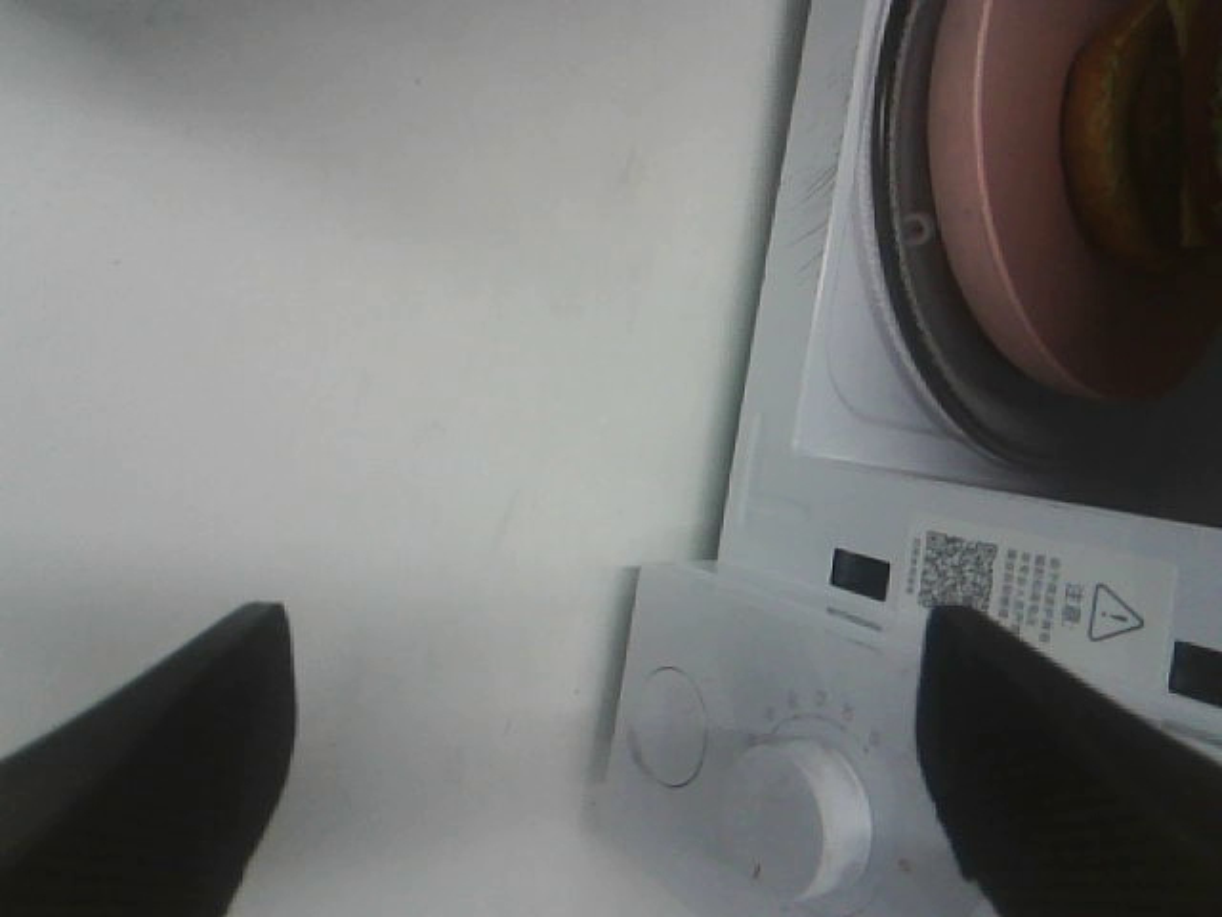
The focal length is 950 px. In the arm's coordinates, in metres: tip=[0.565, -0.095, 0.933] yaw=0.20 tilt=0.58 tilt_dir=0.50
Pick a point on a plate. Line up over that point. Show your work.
Plate: at (1011, 209)
Where the gripper would land: (253, 424)
Gap right in the image: about 0.269 m
Gap up in the image: about 0.064 m
Image right, in the arm's axes = (cos(yaw), sin(yaw)) = (cos(0.20), sin(0.20)) = (0.980, 0.199)
Image up, in the arm's axes = (-sin(yaw), cos(yaw)) = (-0.199, 0.980)
Move = gap right * image right + gap up * image up = 0.269 * (0.980, 0.199) + 0.064 * (-0.199, 0.980) = (0.251, 0.116) m
Target = tip + move = (0.565, -0.095) + (0.251, 0.116) = (0.816, 0.021) m
Length of the move = sqrt(0.251^2 + 0.116^2) = 0.277 m
Already lined up (within 0.02 m)? 0.277 >= 0.02, so no
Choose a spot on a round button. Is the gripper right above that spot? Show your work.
Round button: at (669, 723)
Where the gripper would land: (253, 424)
Gap right in the image: about 0.112 m
Gap up in the image: about -0.102 m
Image right, in the arm's axes = (cos(yaw), sin(yaw)) = (cos(0.20), sin(0.20)) = (0.980, 0.199)
Image up, in the arm's axes = (-sin(yaw), cos(yaw)) = (-0.199, 0.980)
Move = gap right * image right + gap up * image up = 0.112 * (0.980, 0.199) + (-0.102) * (-0.199, 0.980) = (0.130, -0.078) m
Target = tip + move = (0.565, -0.095) + (0.130, -0.078) = (0.695, -0.173) m
Length of the move = sqrt(0.130^2 + (-0.078)^2) = 0.152 m
Lined up (within 0.02 m)? 0.152 >= 0.02, so no
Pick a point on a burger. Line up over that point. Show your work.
Burger: at (1146, 98)
Where the gripper would land: (253, 424)
Gap right in the image: about 0.315 m
Gap up in the image: about 0.104 m
Image right, in the arm's axes = (cos(yaw), sin(yaw)) = (cos(0.20), sin(0.20)) = (0.980, 0.199)
Image up, in the arm's axes = (-sin(yaw), cos(yaw)) = (-0.199, 0.980)
Move = gap right * image right + gap up * image up = 0.315 * (0.980, 0.199) + 0.104 * (-0.199, 0.980) = (0.288, 0.165) m
Target = tip + move = (0.565, -0.095) + (0.288, 0.165) = (0.853, 0.070) m
Length of the move = sqrt(0.288^2 + 0.165^2) = 0.332 m
Already lined up (within 0.02 m)? 0.332 >= 0.02, so no
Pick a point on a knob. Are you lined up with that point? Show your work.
Knob: at (802, 810)
Where the gripper would land: (253, 424)
Gap right in the image: about 0.097 m
Gap up in the image: about -0.086 m
Image right, in the arm's axes = (cos(yaw), sin(yaw)) = (cos(0.20), sin(0.20)) = (0.980, 0.199)
Image up, in the arm's axes = (-sin(yaw), cos(yaw)) = (-0.199, 0.980)
Move = gap right * image right + gap up * image up = 0.097 * (0.980, 0.199) + (-0.086) * (-0.199, 0.980) = (0.112, -0.065) m
Target = tip + move = (0.565, -0.095) + (0.112, -0.065) = (0.677, -0.160) m
Length of the move = sqrt(0.112^2 + (-0.065)^2) = 0.129 m
Lined up (within 0.02 m)? 0.129 >= 0.02, so no
